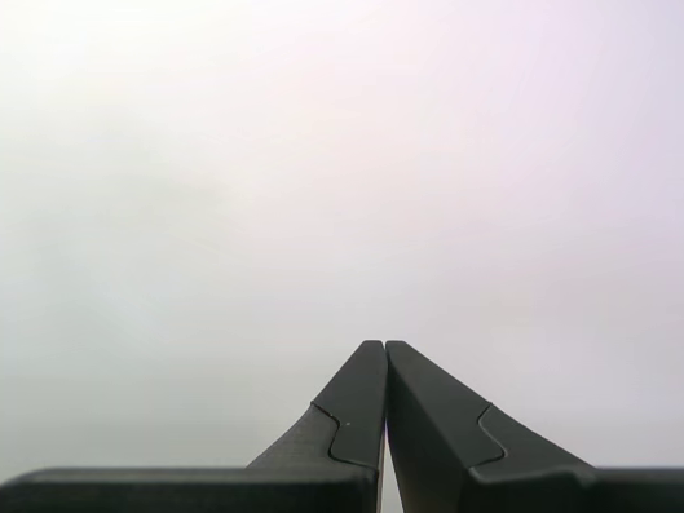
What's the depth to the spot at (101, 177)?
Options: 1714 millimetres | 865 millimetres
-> 865 millimetres
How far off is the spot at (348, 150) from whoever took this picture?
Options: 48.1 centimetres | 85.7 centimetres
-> 85.7 centimetres
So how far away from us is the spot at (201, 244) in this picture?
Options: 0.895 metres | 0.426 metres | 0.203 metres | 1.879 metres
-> 0.895 metres
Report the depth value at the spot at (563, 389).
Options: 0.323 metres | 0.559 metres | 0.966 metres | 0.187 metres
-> 0.966 metres
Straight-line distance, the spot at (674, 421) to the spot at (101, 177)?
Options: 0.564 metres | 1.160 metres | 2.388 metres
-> 1.160 metres
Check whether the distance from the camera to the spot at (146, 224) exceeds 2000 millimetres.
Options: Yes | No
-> No
